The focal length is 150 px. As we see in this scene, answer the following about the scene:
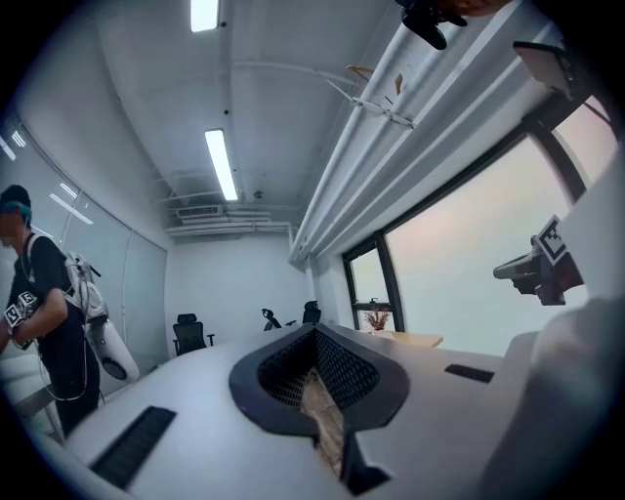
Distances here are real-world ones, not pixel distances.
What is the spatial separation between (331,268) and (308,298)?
121.9 centimetres

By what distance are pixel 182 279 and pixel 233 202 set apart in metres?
2.02

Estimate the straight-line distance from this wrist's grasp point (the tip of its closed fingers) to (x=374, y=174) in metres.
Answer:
1.31

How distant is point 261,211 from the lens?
316.7 centimetres

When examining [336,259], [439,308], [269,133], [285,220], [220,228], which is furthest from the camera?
[285,220]

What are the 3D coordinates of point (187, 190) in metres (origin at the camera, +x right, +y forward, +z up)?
(-2.550, 2.341, 1.250)

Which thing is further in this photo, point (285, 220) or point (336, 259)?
point (285, 220)

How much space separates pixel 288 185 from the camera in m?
2.79

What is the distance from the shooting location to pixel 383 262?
1.60m

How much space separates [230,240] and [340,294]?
2639 millimetres

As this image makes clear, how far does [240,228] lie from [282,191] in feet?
3.87

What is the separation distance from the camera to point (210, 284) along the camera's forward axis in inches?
106.91

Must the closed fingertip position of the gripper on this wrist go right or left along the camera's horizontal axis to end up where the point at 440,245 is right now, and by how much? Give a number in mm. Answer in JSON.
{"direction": "right", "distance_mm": 1077}

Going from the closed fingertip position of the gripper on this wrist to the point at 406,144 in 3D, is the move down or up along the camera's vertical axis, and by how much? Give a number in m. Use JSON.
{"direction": "up", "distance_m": 0.813}

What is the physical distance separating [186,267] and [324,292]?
301.2cm

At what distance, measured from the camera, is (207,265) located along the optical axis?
281.0 centimetres

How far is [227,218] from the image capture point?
2.72 m

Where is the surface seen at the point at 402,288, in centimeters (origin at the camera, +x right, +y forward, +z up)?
(98.2, 144.7, -39.6)

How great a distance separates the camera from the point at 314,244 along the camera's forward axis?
2360 millimetres

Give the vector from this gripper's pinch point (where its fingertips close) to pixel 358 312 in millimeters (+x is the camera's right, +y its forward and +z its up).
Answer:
(742, 2143, -936)

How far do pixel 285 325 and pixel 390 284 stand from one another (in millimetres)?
2343

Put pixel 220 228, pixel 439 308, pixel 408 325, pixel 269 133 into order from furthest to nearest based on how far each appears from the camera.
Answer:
pixel 220 228, pixel 269 133, pixel 408 325, pixel 439 308

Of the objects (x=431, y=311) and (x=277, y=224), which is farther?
(x=277, y=224)

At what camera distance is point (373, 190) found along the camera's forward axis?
1289mm

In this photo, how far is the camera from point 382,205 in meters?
1.23

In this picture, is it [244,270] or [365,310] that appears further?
[244,270]

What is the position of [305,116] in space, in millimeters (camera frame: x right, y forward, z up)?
(-100, 1546, 1794)
